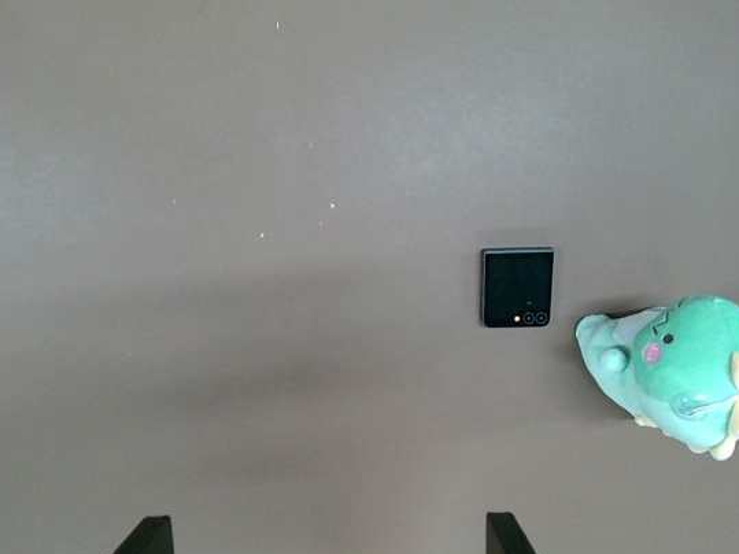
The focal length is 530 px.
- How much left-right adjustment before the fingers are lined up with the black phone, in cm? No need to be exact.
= right by 17
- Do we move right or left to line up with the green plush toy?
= right
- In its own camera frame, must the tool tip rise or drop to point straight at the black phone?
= up
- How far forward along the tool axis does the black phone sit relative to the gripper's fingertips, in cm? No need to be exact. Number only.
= 40
